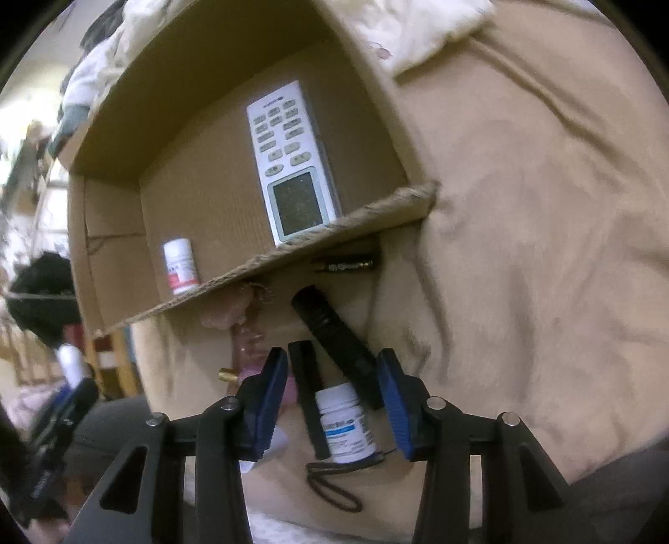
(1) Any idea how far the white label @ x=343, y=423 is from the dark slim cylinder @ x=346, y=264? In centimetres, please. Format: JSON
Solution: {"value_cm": 9.4}
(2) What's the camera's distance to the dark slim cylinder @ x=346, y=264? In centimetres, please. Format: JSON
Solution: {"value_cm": 15.4}
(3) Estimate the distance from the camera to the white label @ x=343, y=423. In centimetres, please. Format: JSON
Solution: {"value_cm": 13.4}
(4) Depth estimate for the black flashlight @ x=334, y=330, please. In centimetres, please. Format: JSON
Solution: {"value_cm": 15.4}
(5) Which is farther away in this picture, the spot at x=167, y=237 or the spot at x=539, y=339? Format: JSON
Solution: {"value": "spot at x=167, y=237"}
